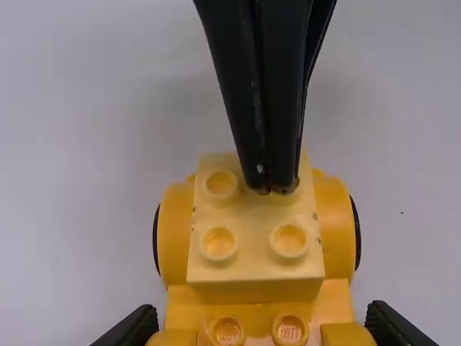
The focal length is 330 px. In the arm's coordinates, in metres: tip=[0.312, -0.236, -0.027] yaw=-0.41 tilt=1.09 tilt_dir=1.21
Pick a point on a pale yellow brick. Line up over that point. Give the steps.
Pale yellow brick: pixel (258, 256)
Where the gripper would land: (262, 321)
Offset right in the image ≈ 0.001 m
Offset up in the image ≈ 0.007 m
Image right, in the arm's axes = (cos(yaw), sin(yaw)) = (cos(-0.41), sin(-0.41)) = (0.917, -0.399)
Image up, in the arm's axes = (-sin(yaw), cos(yaw)) = (0.399, 0.917)
Move = offset right * image right + offset up * image up = 0.001 * (0.917, -0.399) + 0.007 * (0.399, 0.917) = (0.004, 0.006) m
New position = tip + move = (0.312, -0.236) + (0.004, 0.006) = (0.316, -0.230) m
Length of the move = sqrt(0.004^2 + 0.006^2) = 0.007 m
Lined up already (within 0.02 m)? 0.007 < 0.02, so yes
